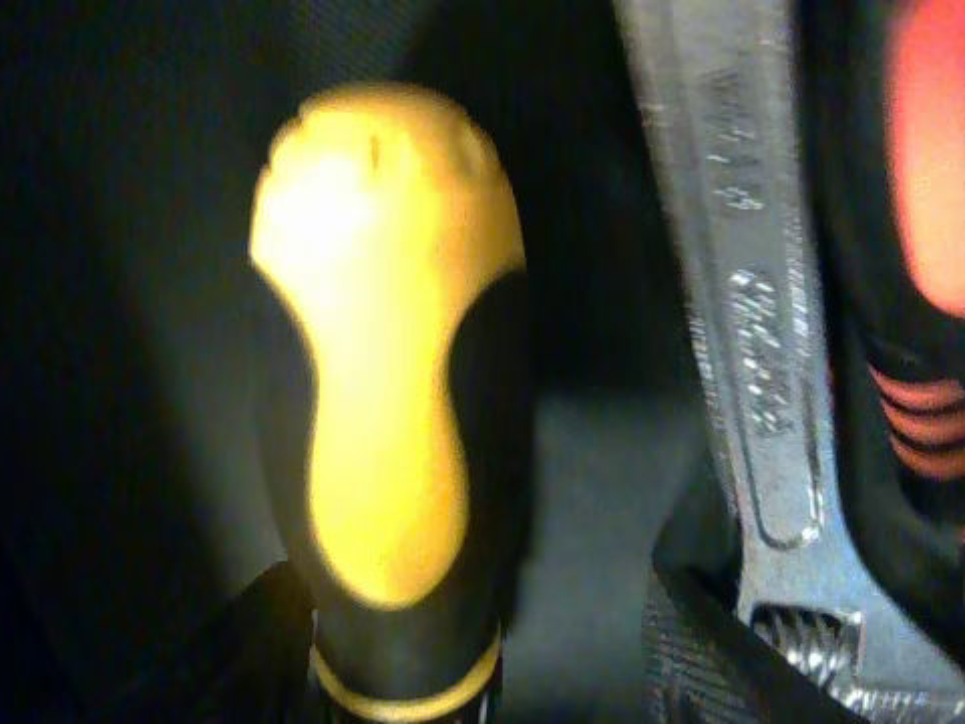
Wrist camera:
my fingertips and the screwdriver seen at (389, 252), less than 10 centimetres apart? Yes
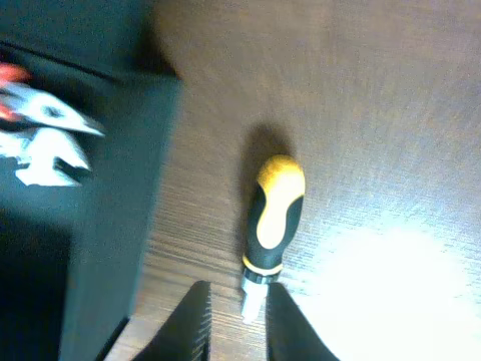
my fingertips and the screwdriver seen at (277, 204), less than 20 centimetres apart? Yes
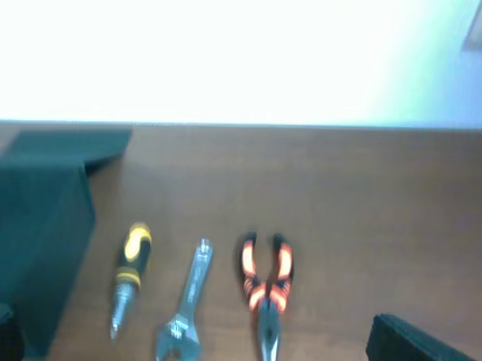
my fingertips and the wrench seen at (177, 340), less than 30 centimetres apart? Yes
